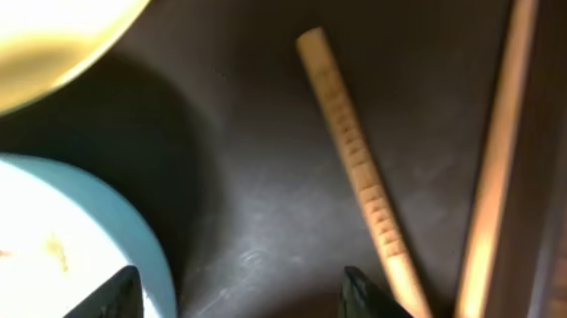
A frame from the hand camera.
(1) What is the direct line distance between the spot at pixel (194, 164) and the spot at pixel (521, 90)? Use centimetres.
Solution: Around 10.4 centimetres.
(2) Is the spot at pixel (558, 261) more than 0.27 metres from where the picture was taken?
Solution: No.
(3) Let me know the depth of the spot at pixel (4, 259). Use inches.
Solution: Around 5.4 inches.
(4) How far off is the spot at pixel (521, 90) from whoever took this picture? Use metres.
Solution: Around 0.138 metres.
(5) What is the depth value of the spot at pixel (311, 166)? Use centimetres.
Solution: Around 14.2 centimetres.
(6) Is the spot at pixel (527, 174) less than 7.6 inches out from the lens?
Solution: Yes.
